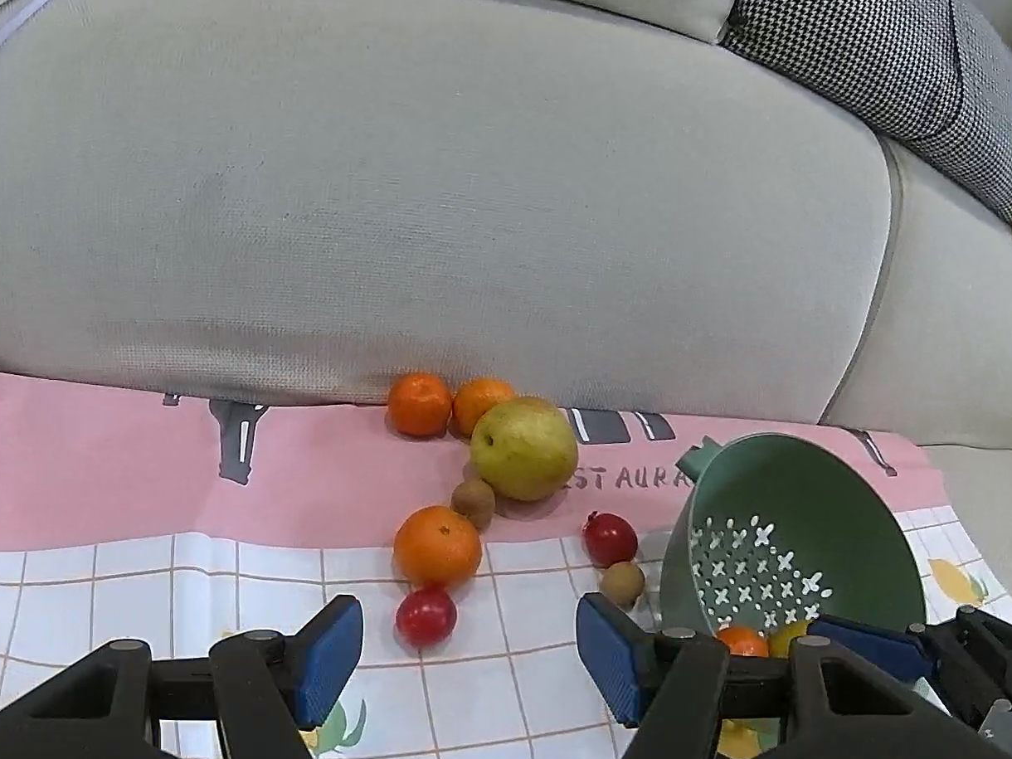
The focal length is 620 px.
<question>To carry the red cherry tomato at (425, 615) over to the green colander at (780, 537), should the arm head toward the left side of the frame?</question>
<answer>no</answer>
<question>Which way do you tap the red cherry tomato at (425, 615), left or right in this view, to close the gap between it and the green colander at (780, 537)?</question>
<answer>right</answer>
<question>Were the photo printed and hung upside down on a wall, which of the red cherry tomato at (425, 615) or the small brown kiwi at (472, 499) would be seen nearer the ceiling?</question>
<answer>the red cherry tomato</answer>
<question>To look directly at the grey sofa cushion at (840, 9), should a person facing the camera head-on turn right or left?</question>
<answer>left</answer>
